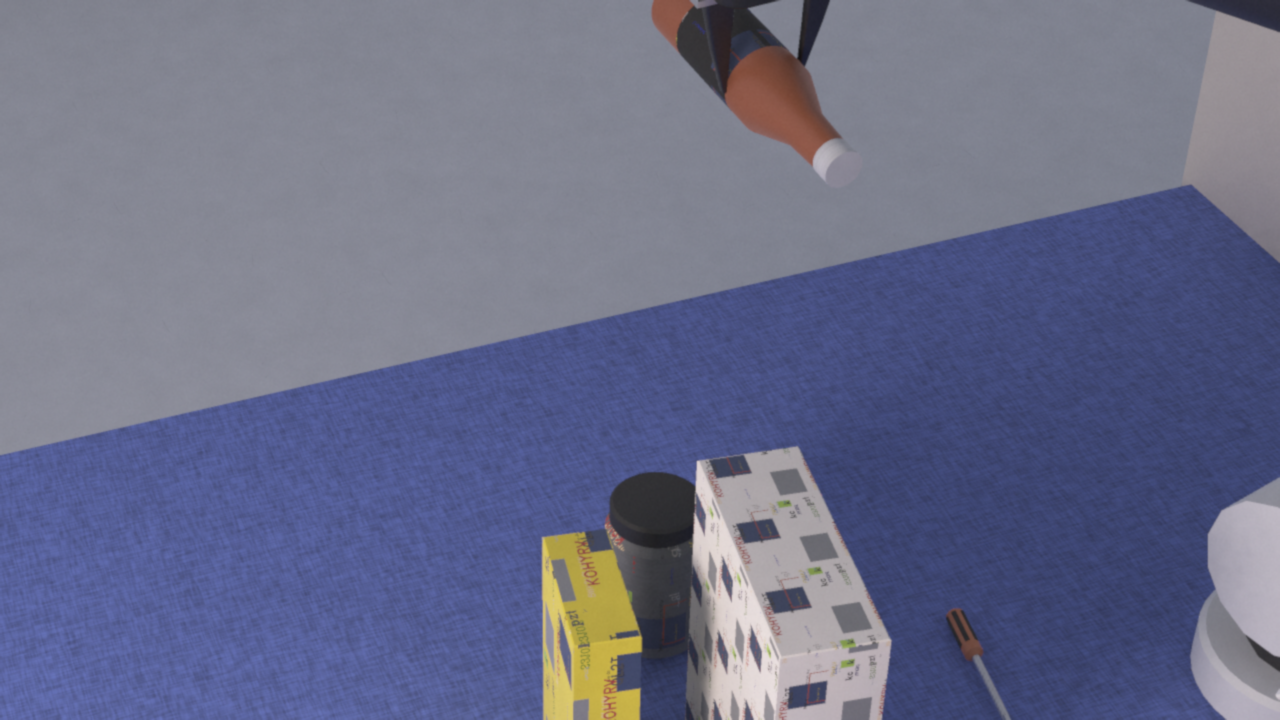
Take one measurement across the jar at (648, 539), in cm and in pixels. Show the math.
Actual size ≈ 11.6 cm
Opposite edges: (643, 657), (652, 472)
Size in the image = sqrt((652 - 643)^2 + (657 - 472)^2) = 185 px
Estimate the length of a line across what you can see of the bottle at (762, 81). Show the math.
Actual size ≈ 5.9 cm
Opposite edges: (731, 110), (792, 54)
Size in the image = sqrt((792 - 731)^2 + (110 - 54)^2) = 83 px
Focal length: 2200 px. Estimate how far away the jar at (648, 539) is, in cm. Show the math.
Depth = focal length * actual size / size in the image = 2200 * 11.6 / 185 = 137.9 cm
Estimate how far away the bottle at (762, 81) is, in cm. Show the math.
Depth = focal length * actual size / size in the image = 2200 * 5.9 / 83 = 156.4 cm
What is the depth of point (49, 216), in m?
3.268
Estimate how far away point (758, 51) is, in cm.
157.5
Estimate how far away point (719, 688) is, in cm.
121.8
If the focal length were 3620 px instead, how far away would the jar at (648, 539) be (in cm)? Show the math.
Depth = focal length * actual size / size in the image = 3620 * 11.6 / 185 = 227.0 cm
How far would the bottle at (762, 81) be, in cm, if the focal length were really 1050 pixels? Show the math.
Depth = focal length * actual size / size in the image = 1050 * 5.9 / 83 = 74.6 cm
